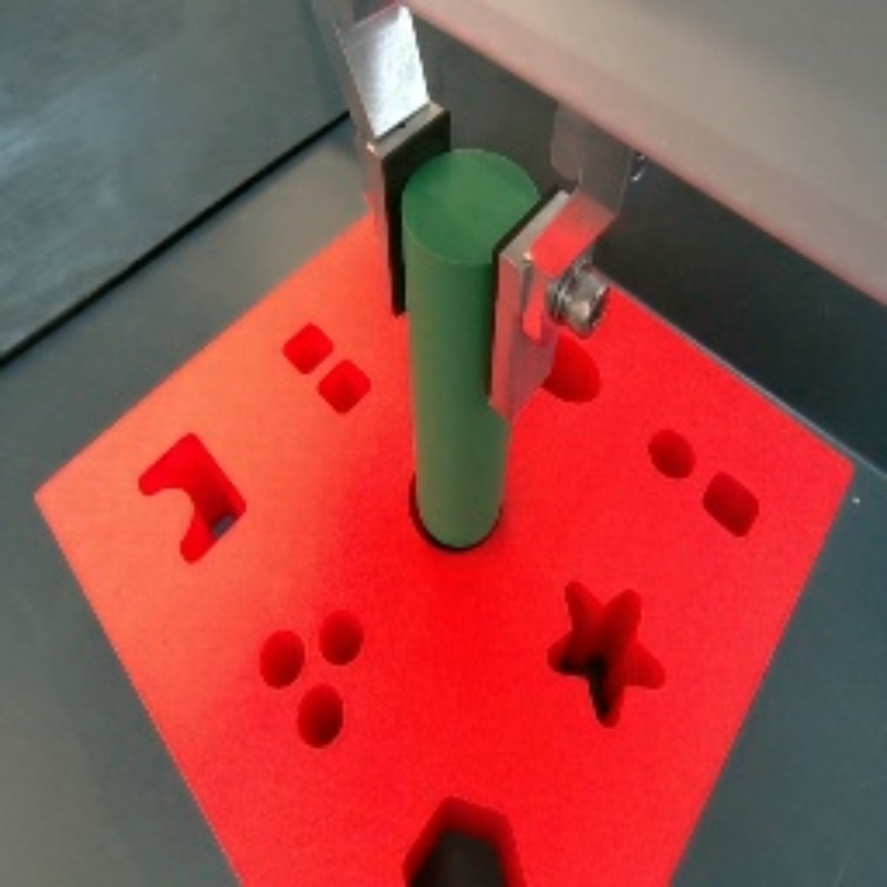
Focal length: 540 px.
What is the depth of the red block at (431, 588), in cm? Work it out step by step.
True size ≈ 24.3 cm
Opposite edges: (103, 438), (736, 727)
Size in pixels = √((736 − 103)² + (727 − 438)²) = 696 px
Distance from the camera = focal length × true size ÷ size in pixels = 540 × 24.3 ÷ 696 = 18.9 cm
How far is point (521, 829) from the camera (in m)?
0.15
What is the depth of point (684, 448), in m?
0.22
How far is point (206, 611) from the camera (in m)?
0.18
